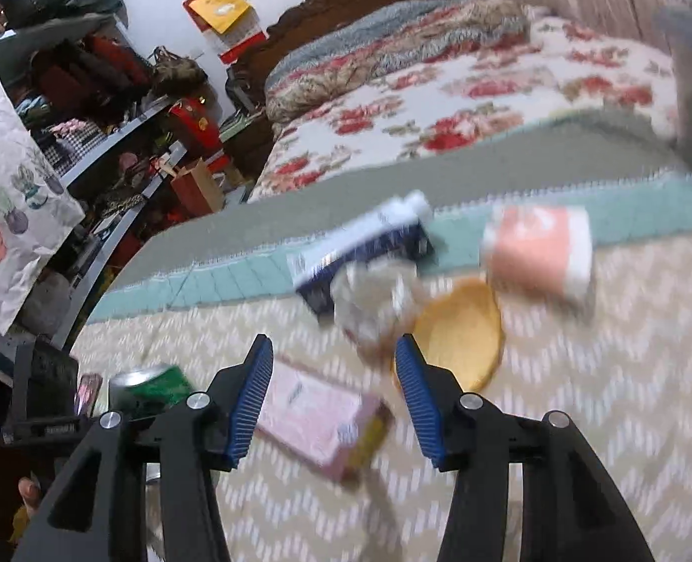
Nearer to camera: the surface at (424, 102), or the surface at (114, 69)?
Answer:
the surface at (424, 102)
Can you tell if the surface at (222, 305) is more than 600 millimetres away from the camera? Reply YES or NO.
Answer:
NO
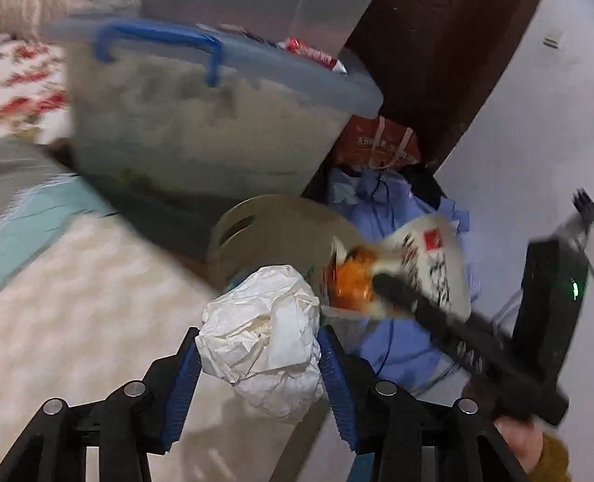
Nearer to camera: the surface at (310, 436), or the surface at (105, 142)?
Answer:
the surface at (310, 436)
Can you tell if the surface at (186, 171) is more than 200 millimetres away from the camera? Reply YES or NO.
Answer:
YES
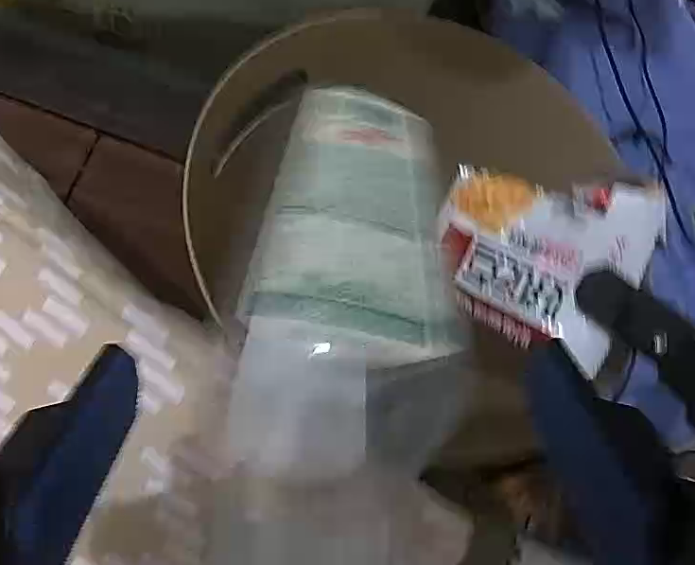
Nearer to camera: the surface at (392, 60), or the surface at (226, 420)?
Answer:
the surface at (226, 420)
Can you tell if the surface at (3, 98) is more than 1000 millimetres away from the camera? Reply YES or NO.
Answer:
NO
